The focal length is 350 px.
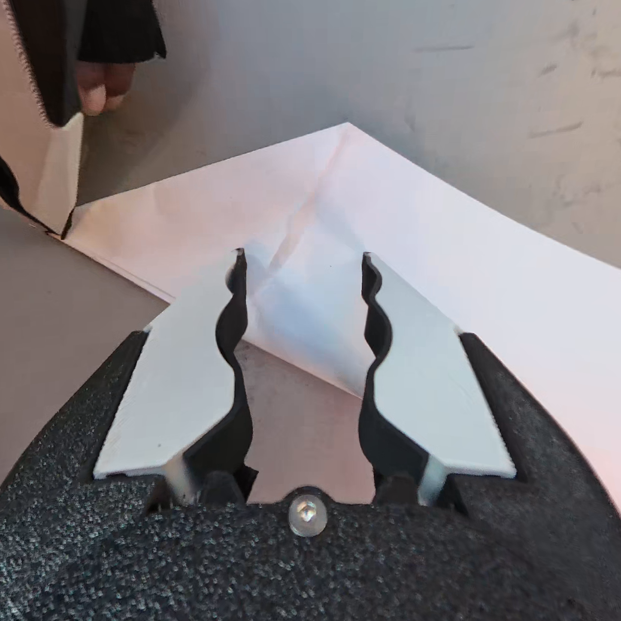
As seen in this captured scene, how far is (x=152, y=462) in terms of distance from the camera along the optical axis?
64 mm

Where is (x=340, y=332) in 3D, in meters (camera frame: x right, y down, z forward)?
(0.014, 0.010, 0.175)

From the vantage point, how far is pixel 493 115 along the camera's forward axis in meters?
0.164

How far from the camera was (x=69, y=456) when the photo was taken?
0.211ft

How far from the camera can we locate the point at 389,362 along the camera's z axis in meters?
0.085

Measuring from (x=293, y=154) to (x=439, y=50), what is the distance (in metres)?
0.084

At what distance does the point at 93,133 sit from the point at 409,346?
0.542 ft

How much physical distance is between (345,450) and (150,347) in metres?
0.129

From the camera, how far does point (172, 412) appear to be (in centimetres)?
7.3

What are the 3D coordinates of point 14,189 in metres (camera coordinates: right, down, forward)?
(-0.112, -0.046, 0.127)

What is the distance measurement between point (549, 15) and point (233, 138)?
0.161m

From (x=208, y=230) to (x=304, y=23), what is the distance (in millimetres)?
104

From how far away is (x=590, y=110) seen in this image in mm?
167

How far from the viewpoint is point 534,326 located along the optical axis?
182 millimetres

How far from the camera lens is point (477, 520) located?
57 mm

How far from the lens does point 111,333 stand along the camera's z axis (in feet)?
0.545

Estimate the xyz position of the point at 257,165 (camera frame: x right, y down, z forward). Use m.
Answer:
(-0.025, -0.069, 0.159)
